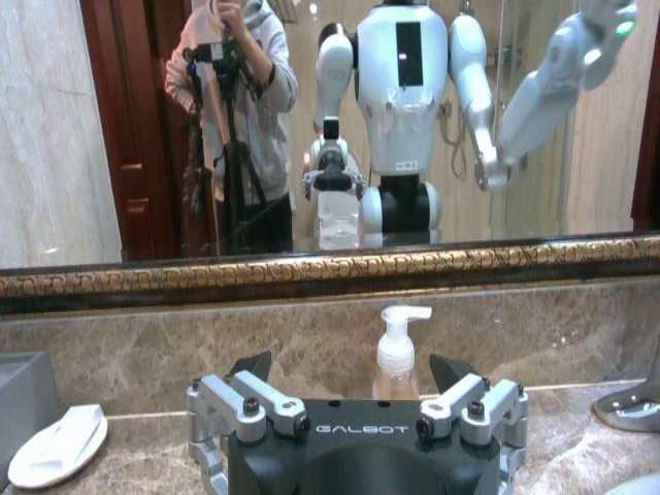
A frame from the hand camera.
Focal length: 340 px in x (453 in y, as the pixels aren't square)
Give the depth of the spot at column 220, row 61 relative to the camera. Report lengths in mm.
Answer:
1172
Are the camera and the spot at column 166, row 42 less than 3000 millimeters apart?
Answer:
yes
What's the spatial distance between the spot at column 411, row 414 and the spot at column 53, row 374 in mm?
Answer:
516
